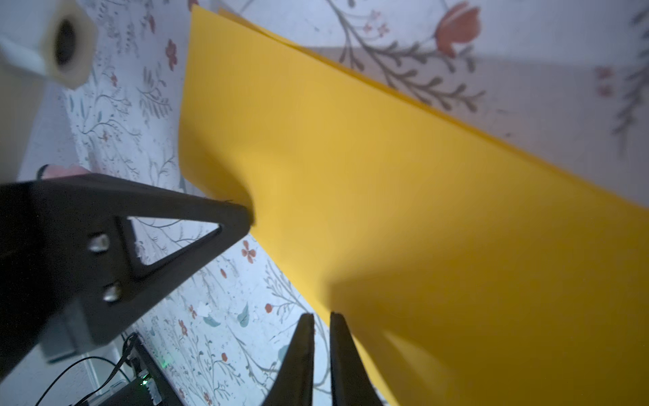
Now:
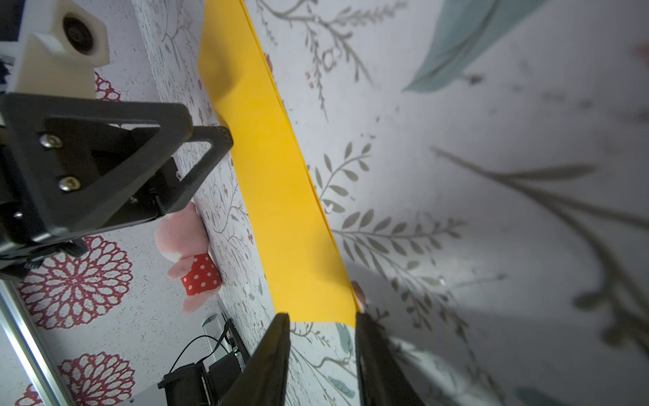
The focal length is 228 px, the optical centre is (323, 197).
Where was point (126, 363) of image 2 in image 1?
out of view
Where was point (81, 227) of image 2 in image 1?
moved
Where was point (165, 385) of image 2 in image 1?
out of view
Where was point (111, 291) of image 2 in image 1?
out of view
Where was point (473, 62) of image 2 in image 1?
out of view
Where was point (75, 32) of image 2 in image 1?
moved
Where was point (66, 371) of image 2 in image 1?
out of view
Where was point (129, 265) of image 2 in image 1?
out of view
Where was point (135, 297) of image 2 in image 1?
out of view
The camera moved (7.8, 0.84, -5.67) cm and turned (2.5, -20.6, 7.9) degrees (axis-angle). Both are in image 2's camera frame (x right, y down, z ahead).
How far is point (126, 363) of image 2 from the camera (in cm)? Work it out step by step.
Match in image 1: out of view, so can't triangulate
Depth by eye ≈ 59.8 cm
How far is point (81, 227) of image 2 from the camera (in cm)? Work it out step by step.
Match in image 1: it moved, so can't triangulate
Depth by eye ≈ 11.5 cm
